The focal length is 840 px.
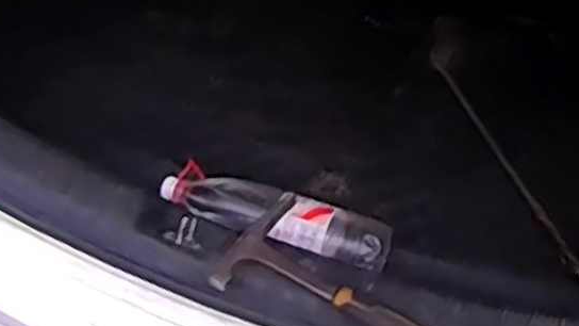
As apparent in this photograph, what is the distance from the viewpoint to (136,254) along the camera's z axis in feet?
3.131

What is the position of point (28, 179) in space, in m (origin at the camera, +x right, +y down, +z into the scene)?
(-0.307, 0.020, 1.028)

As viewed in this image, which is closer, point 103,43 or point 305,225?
point 305,225

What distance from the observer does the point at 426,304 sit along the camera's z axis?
34.09 inches

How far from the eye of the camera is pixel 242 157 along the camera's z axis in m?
1.271

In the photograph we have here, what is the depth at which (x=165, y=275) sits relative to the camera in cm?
93.2

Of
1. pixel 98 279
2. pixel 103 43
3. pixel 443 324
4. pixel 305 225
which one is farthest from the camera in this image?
pixel 103 43

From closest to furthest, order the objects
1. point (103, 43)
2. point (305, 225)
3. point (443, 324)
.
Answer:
point (443, 324) < point (305, 225) < point (103, 43)

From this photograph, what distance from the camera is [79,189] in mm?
1010

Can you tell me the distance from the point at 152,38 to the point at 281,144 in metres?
0.364

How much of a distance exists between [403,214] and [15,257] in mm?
504

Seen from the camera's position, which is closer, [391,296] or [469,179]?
[391,296]

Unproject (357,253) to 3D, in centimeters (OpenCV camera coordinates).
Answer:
(8.7, 11.6, 107.0)

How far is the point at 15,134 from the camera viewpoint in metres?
1.053

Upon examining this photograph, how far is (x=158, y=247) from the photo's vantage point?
0.947 m

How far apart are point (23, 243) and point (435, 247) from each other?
52.7 cm

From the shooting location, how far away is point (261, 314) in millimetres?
892

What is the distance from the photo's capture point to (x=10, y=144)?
104.6 cm

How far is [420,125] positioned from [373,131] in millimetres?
86

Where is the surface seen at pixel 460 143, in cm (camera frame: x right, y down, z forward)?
(23.7, -2.8, 114.5)

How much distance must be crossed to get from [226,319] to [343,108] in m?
0.489

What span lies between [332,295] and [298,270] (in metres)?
0.056

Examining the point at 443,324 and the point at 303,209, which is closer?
the point at 443,324
